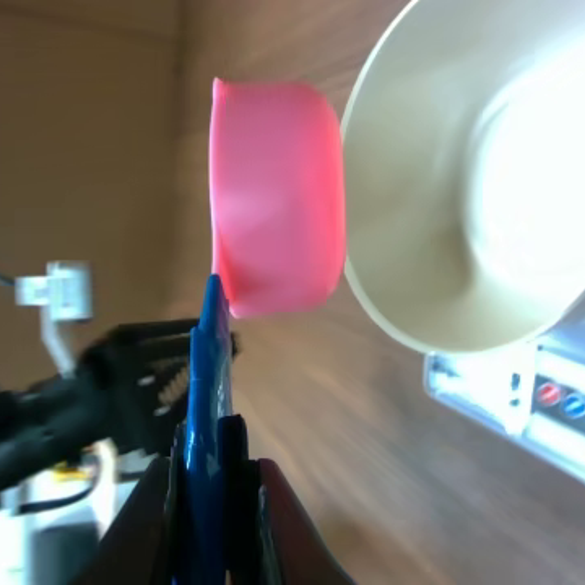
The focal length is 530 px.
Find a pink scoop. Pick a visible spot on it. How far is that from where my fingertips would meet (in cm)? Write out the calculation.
Where the fingertips would meet: pixel (216, 485), depth ≈ 9.5 cm
Pink scoop: pixel (275, 138), depth ≈ 13.8 cm
Ahead = object depth - fingertip depth = 13.8 - 9.5 = 4.3 cm
Right of the fingertips ≈ 1.5 cm
Down from the fingertips ≈ -7.5 cm
Total distance = sqrt(ahead^2 + right^2 + down^2) = sqrt(4.3^2 + 1.5^2 + (-7.5)^2) = 8.8 cm
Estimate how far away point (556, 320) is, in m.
0.181
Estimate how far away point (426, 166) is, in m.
0.301
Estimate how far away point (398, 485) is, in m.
0.415
